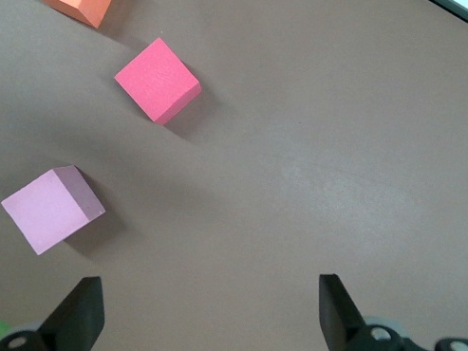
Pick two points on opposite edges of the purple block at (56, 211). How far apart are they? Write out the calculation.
Actual size ≈ 6.3 cm
Edges: (35, 179), (71, 234)
Size in pixels = √((71 - 35)² + (234 - 179)²) = 66 px
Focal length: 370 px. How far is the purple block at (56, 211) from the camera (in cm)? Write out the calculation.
Distance from the camera = focal length · actual size / size in pixels = 370 · 6.3 / 66 = 35.3 cm
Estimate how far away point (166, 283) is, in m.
0.416
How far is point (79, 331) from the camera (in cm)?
12.6
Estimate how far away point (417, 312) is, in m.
0.433
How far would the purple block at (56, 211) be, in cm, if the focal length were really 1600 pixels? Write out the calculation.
Distance from the camera = focal length · actual size / size in pixels = 1600 · 6.3 / 66 = 152.7 cm
